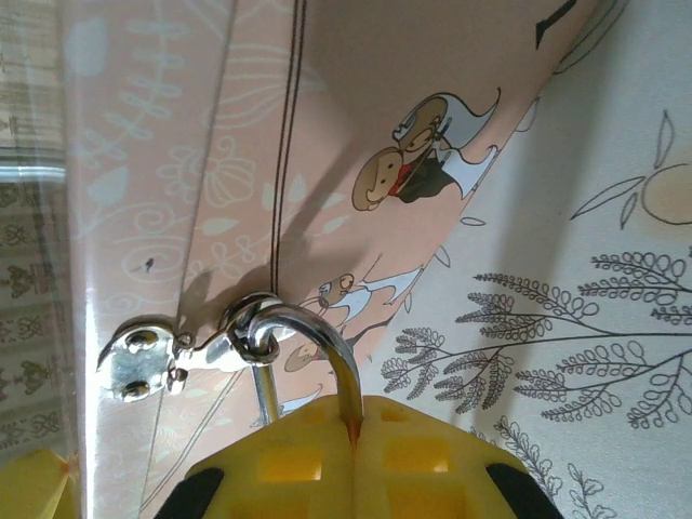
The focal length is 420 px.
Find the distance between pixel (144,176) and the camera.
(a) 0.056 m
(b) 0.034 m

a

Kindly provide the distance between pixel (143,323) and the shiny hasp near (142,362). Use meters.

0.009 m

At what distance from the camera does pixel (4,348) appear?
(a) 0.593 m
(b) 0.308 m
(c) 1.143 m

a

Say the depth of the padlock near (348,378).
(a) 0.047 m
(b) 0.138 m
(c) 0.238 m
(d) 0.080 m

d

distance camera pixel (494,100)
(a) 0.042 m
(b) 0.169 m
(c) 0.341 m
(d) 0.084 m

d

